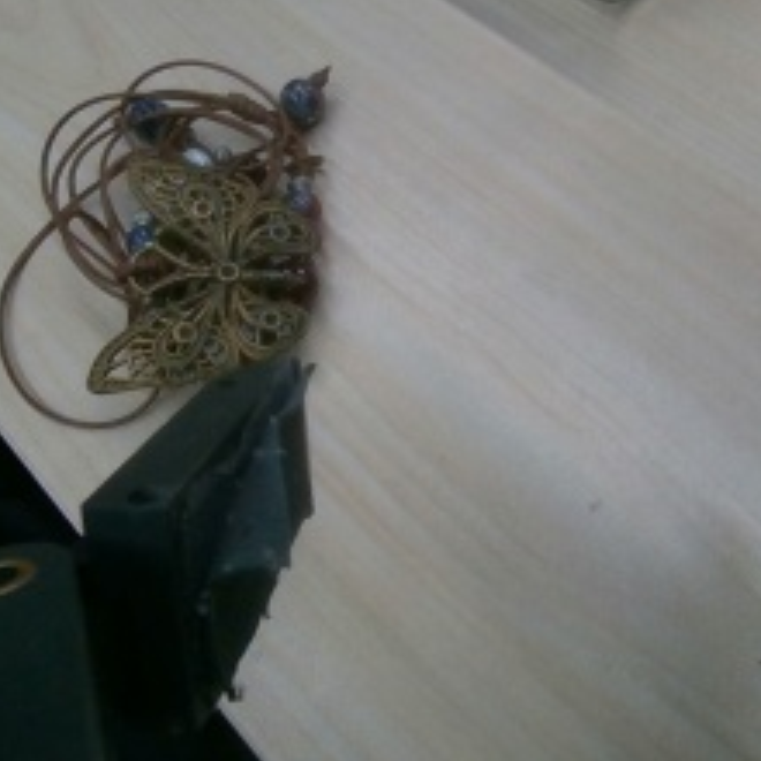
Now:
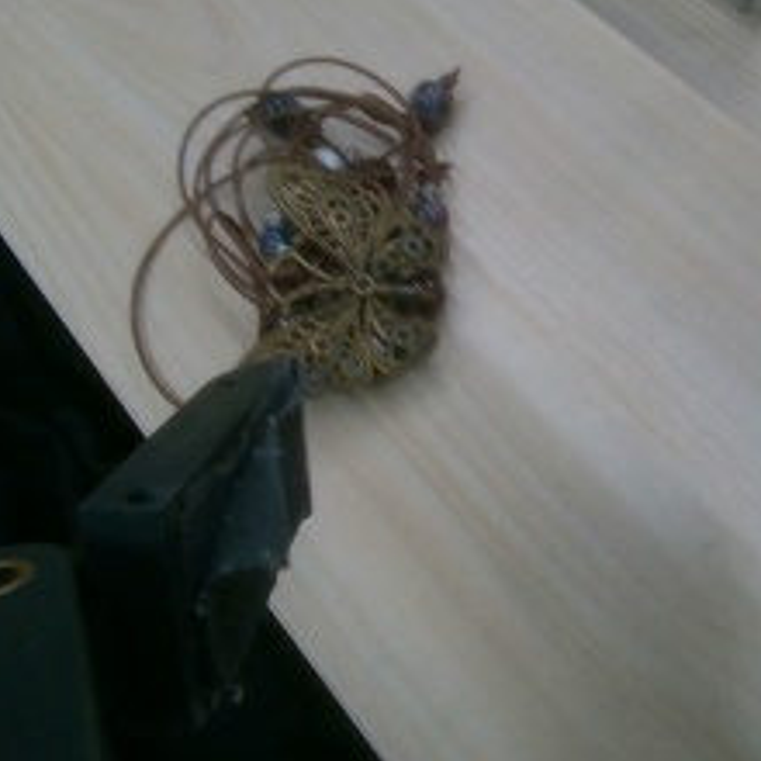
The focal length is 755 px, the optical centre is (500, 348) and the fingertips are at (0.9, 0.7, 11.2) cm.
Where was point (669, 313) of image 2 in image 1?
[545, 285]
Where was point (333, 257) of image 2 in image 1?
[199, 248]
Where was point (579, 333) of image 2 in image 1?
[456, 312]
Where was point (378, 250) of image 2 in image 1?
[243, 237]
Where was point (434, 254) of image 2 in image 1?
[302, 239]
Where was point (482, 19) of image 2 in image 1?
[354, 23]
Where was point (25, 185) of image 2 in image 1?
out of view
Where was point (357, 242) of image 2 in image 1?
[221, 231]
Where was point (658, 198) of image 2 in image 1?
[531, 178]
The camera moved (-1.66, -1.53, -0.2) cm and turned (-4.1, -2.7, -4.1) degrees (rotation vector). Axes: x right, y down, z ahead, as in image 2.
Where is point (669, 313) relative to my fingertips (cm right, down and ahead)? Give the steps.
Same point in image 1: (545, 285)
Lens distortion: small
Corrected for the turn = (545, 285) rotated by (4.1, 2.7, 4.1) degrees = (588, 235)
Shift in x = 588 − 669 = -81 px
Pixels from centre = 588 − 500 = 88 px
Depth = (focal length × move right − pixels from centre × move ahead) ÷ shift = (755 × (-1.66) − 88 × (-0.2)) ÷ (-81) = (-1253.3 − (-17.6)) ÷ (-81) = -1235.7 ÷ (-81) = 15.3 cm
Right of the camera = (x − centre x) × depth ÷ focal length = (669 − 500) × 15.3 ÷ 755 = 3.4 cm
Down from the camera = (y − centre y) × depth ÷ focal length = (313 − 348) × 15.3 ÷ 755 = -0.7 cm
From the fingertips = (right, down, depth) − fingertips = (3.4, -0.7, 15.3) − (0.9, 0.7, 11.2) = (2.5, -1.4, 4.1) cm
Between the fingers? no
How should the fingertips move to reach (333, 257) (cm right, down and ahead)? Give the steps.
Same point in image 1: (199, 248)
Lens distortion: small
Corrected for the turn = (199, 248) rotated by (4.1, 2.7, 4.1) degrees = (246, 175)
Shift in x = 246 − 333 = -87 px
Pixels from centre = 246 − 500 = -254 px
Depth = (focal length × move right − pixels from centre × move ahead) ÷ shift = (755 × (-1.66) − (-254) × (-0.2)) ÷ (-87) = (-1253.3 − 50.8) ÷ (-87) = -1304.1 ÷ (-87) = 15.0 cm
Right of the camera = (x − centre x) × depth ÷ focal length = (333 − 500) × 15.0 ÷ 755 = -3.3 cm
Down from the camera = (y − centre y) × depth ÷ focal length = (257 − 348) × 15.0 ÷ 755 = -1.8 cm
From the fingertips = (right, down, depth) − fingertips = (-3.3, -1.8, 15.0) − (0.9, 0.7, 11.2) = (-4.2, -2.5, 3.8) cm
Between the fingers? no
